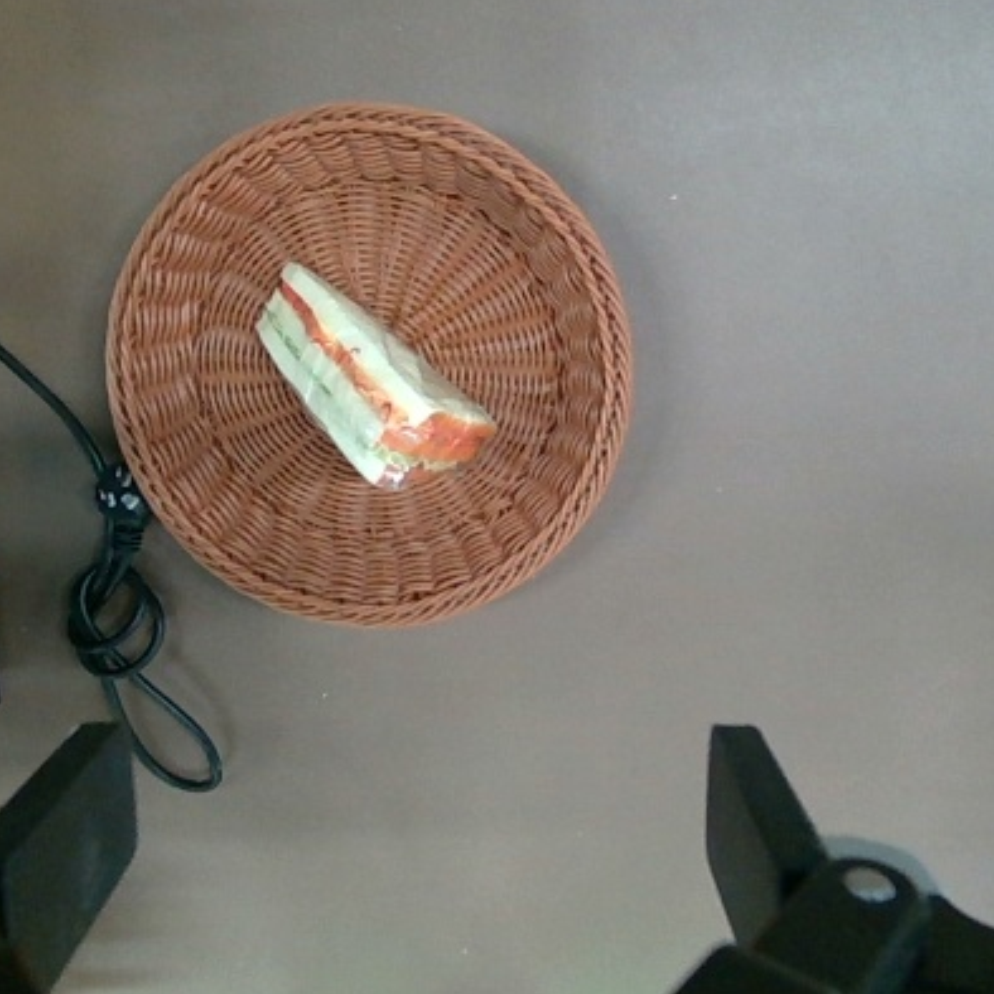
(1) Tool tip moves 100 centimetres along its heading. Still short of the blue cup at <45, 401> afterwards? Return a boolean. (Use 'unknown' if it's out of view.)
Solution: unknown
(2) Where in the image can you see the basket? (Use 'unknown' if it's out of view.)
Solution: <520, 213>
